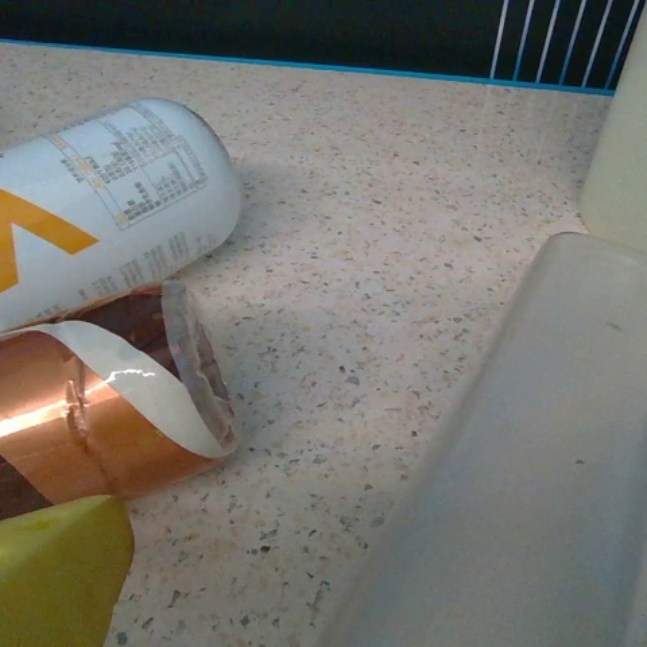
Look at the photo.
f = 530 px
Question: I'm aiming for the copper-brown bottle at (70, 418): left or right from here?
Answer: Left.

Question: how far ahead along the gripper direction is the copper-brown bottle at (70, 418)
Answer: 3.3 centimetres.

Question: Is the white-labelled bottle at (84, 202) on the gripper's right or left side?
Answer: Left.

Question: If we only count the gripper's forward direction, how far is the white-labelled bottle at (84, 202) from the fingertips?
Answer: 10.7 centimetres.

